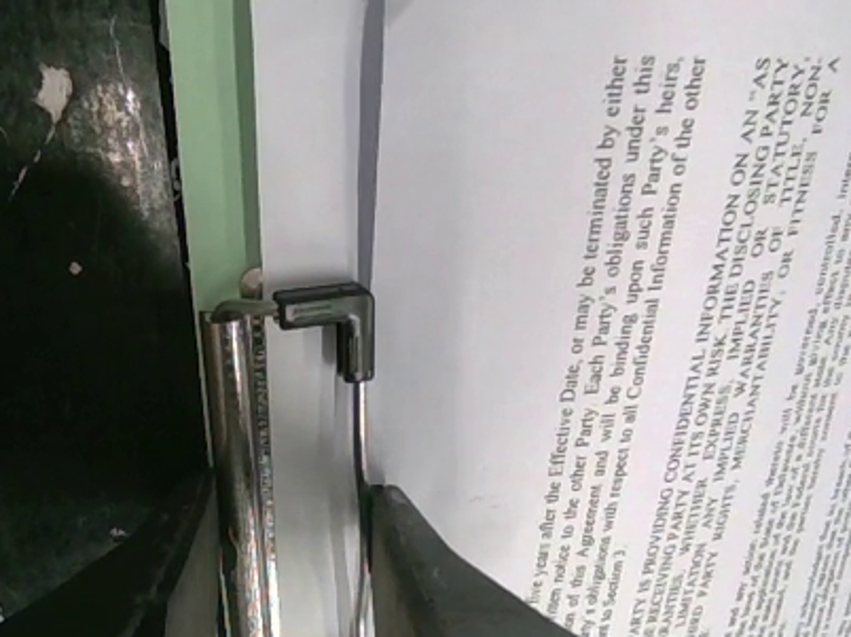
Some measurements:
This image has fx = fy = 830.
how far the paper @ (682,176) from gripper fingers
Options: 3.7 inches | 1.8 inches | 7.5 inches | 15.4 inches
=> 3.7 inches
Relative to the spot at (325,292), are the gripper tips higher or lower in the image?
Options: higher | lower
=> lower
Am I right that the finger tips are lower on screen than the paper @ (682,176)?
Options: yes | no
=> yes
